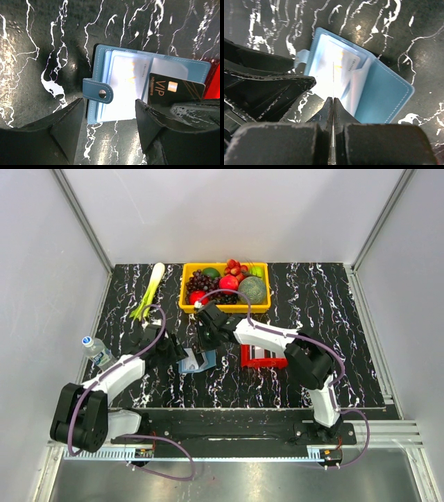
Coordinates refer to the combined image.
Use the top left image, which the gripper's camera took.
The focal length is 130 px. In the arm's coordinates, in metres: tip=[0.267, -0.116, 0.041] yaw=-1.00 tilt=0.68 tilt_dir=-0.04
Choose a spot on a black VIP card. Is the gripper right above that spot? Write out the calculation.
Black VIP card: at (175, 90)
Where the gripper would land: (98, 91)
Gap right in the image ~ 0.060 m
Gap up in the image ~ 0.016 m
Image right, in the arm's axes = (cos(yaw), sin(yaw)) = (cos(-1.00), sin(-1.00)) = (0.540, -0.841)
Image up, in the arm's axes = (-sin(yaw), cos(yaw)) = (0.841, 0.540)
Move = gap right * image right + gap up * image up = 0.060 * (0.540, -0.841) + 0.016 * (0.841, 0.540) = (0.046, -0.042) m
New position = tip + move = (0.267, -0.116) + (0.046, -0.042) = (0.313, -0.158) m
Distance to move = sqrt(0.046**2 + (-0.042)**2) = 0.062 m
Lined up (within 0.02 m)? 0.062 >= 0.02, so no
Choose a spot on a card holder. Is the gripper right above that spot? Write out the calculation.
Card holder: at (123, 86)
Where the gripper would land: (98, 91)
Gap right in the image ~ 0.030 m
Gap up in the image ~ 0.007 m
Image right, in the arm's axes = (cos(yaw), sin(yaw)) = (cos(-1.00), sin(-1.00)) = (0.540, -0.841)
Image up, in the arm's axes = (-sin(yaw), cos(yaw)) = (0.841, 0.540)
Move = gap right * image right + gap up * image up = 0.030 * (0.540, -0.841) + 0.007 * (0.841, 0.540) = (0.022, -0.021) m
New position = tip + move = (0.267, -0.116) + (0.022, -0.021) = (0.289, -0.137) m
Distance to move = sqrt(0.022**2 + (-0.021)**2) = 0.030 m
Lined up (within 0.02 m)? 0.030 >= 0.02, so no
